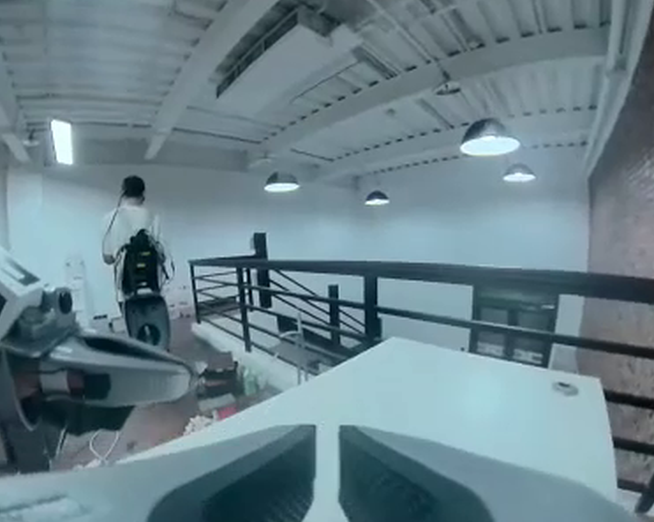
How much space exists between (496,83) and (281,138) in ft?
10.04

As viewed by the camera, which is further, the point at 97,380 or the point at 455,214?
the point at 455,214

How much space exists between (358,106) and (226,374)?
3.17m

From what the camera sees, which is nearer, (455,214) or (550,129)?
(550,129)

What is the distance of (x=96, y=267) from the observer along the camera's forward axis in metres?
3.04

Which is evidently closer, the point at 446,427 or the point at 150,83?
the point at 446,427

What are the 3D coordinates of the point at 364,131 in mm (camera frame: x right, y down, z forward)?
(615, -2191, 4318)

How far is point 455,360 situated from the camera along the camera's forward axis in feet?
2.11

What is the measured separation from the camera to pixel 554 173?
406.3 cm

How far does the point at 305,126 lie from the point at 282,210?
1.91 m

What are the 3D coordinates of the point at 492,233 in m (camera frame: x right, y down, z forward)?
(3.355, -0.612, 4.949)

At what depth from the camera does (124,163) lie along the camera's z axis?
130.85 inches

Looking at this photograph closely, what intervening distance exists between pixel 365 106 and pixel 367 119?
949mm

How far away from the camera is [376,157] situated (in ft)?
16.55

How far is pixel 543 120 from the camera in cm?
319.6

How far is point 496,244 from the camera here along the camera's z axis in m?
4.91

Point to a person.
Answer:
(134, 263)

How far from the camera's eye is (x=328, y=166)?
5.72m
